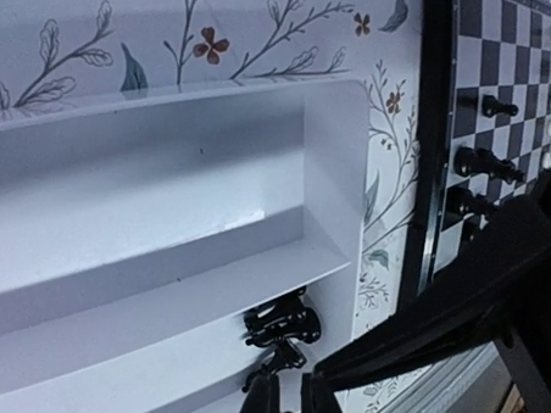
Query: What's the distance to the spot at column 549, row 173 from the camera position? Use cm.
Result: 11.4 cm
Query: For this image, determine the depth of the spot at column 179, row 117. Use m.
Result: 0.147 m
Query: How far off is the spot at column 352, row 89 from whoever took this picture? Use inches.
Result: 6.0 in
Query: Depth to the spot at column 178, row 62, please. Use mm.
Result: 140 mm
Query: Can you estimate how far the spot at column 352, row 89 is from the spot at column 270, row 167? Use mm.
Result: 49 mm
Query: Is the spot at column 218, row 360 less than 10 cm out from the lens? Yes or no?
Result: No
